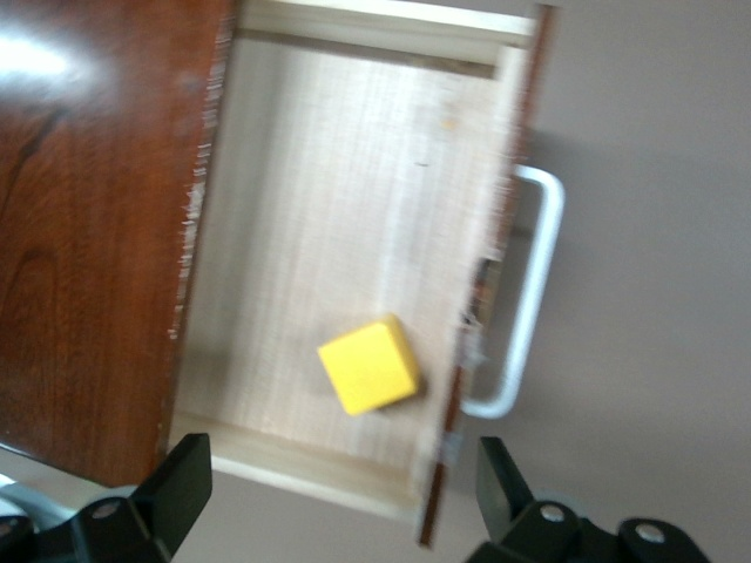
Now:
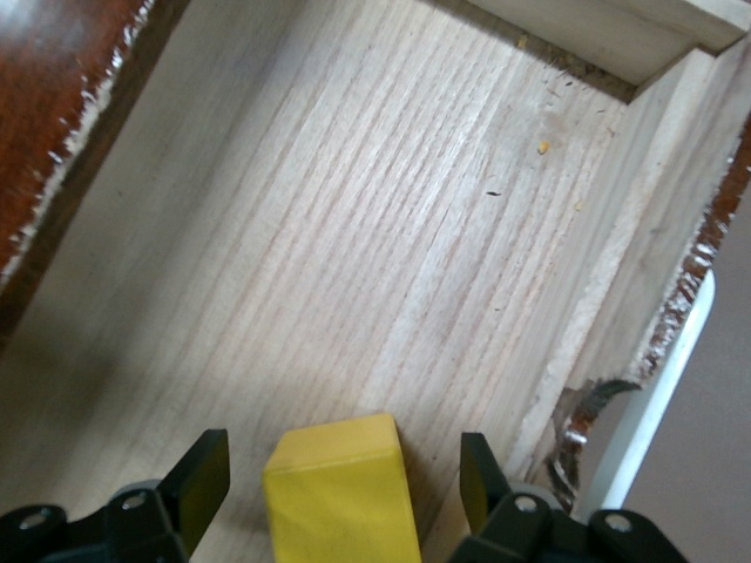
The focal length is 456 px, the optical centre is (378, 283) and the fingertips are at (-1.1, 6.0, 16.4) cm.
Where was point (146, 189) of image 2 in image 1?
[226, 218]
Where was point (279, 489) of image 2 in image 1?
[332, 359]
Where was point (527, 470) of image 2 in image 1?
[461, 322]
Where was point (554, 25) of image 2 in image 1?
[433, 48]
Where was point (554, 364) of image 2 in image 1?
[464, 259]
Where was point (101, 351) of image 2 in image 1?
[226, 316]
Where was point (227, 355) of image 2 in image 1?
[292, 301]
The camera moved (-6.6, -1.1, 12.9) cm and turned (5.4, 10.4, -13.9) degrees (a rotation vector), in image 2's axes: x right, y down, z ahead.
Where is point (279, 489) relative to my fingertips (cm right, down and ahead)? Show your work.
Same point in image 1: (332, 359)
Lens distortion: small
Without the rotation = (332, 359) rotated by (-5.4, -10.4, 13.9) degrees = (221, 383)
Shift in y = 383 - 489 = -106 px
Pixels from centre = 383 - 283 = 100 px
Depth = (focal length * move down - pixels from centre * move ahead) / shift = (456 * (-1.1) - 100 * 12.9) / (-106) = (-501.6 - 1290) / (-106) = -1791.6 / (-106) = 16.9 cm
Right of the camera = (x - centre x) * depth / focal length = (279 - 378) * 16.9 / 456 = -3.7 cm
Down from the camera = (y - centre y) * depth / focal length = (489 - 283) * 16.9 / 456 = 7.6 cm
From the fingertips = (right, down, depth) - fingertips = (-3.7, 7.6, 16.9) - (-1.1, 6.0, 16.4) = (-2.6, 1.6, 0.5) cm
Between the fingers? maybe
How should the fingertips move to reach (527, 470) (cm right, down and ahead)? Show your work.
Same point in image 1: (461, 322)
Lens distortion: small
Without the rotation = (461, 322) rotated by (-5.4, -10.4, 13.9) degrees = (362, 374)
Shift in x = 362 - 527 = -165 px
Pixels from centre = 362 - 378 = -16 px
Depth = (focal length * move right - pixels from centre * move ahead) / shift = (456 * (-6.6) - (-16) * 12.9) / (-165) = (-3009.6 - (-206.4)) / (-165) = -2803.2 / (-165) = 17.0 cm
Right of the camera = (x - centre x) * depth / focal length = (527 - 378) * 17.0 / 456 = 5.6 cm
Down from the camera = (y - centre y) * depth / focal length = (470 - 283) * 17.0 / 456 = 7.0 cm
From the fingertips = (right, down, depth) - fingertips = (5.6, 7.0, 17.0) - (-1.1, 6.0, 16.4) = (6.7, 1.0, 0.6) cm
Between the fingers? no
